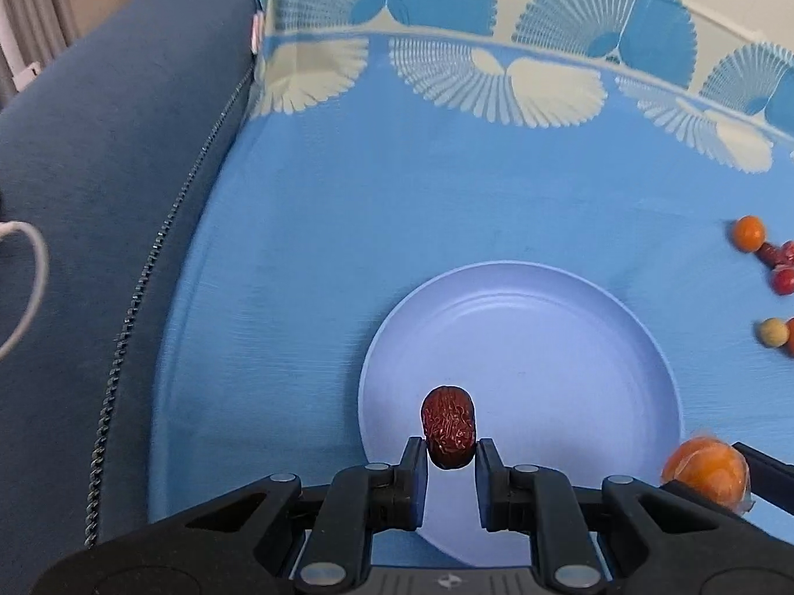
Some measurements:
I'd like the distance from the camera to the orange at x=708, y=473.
5.7in
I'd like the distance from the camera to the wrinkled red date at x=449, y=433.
5.9in
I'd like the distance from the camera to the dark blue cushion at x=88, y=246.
6.8in
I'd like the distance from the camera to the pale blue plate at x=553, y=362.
11.0in
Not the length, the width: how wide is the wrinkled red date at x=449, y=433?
0.7in
